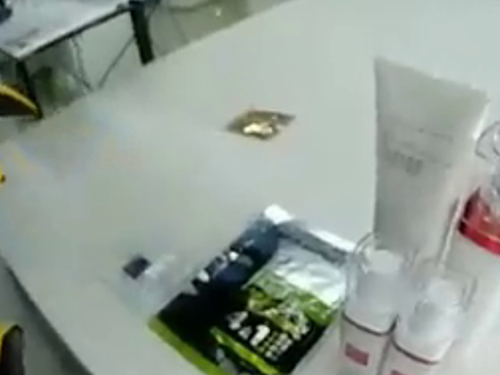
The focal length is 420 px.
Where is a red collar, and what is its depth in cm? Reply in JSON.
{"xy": [497, 213], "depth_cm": 17.3}
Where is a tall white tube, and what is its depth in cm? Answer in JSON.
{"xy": [421, 159], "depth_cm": 19.2}
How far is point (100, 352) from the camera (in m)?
0.273
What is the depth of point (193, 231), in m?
0.380
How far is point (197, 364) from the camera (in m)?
0.262
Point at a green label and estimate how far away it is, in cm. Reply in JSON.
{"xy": [252, 308], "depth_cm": 29.7}
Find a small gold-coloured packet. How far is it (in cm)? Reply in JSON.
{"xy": [260, 122], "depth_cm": 53.3}
